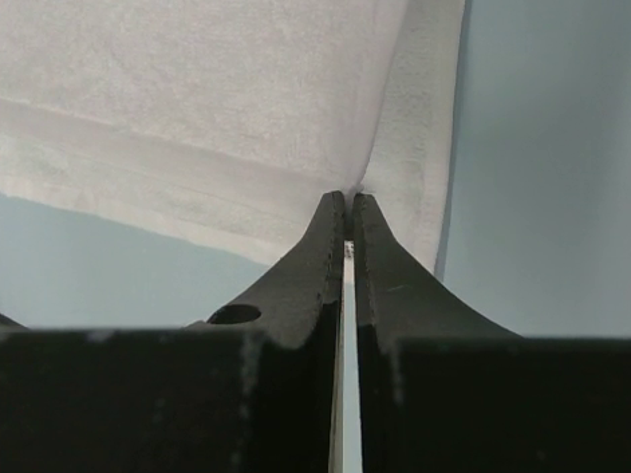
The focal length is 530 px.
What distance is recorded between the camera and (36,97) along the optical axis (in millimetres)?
350

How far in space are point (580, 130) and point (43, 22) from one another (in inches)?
12.86

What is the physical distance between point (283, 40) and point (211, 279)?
145 millimetres

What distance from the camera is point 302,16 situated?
22.8 centimetres

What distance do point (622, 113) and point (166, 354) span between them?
0.179 m

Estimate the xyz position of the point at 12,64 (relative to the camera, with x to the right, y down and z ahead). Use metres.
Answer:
(-0.208, -0.118, 0.355)

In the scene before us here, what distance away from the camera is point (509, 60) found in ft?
0.595

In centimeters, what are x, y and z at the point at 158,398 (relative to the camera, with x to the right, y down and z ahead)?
(-1.1, 1.1, 3.8)

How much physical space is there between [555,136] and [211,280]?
20.7 centimetres

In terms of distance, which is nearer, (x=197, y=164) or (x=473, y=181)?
(x=473, y=181)

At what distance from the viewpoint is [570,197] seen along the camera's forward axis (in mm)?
180

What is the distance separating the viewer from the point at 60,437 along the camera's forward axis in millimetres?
36

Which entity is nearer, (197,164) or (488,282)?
(488,282)

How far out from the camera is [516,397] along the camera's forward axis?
1.37 inches

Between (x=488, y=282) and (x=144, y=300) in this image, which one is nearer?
(x=488, y=282)

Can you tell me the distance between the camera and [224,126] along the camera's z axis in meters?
0.264

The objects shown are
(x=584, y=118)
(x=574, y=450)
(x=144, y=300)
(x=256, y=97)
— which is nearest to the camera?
(x=574, y=450)

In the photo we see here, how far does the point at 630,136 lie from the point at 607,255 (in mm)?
43

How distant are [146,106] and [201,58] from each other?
0.049 m

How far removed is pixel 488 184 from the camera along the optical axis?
0.642ft

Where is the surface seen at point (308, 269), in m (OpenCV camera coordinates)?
(-0.002, 0.006, 0.096)

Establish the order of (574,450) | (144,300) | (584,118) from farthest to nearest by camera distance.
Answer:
1. (144,300)
2. (584,118)
3. (574,450)

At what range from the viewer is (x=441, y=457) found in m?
0.034
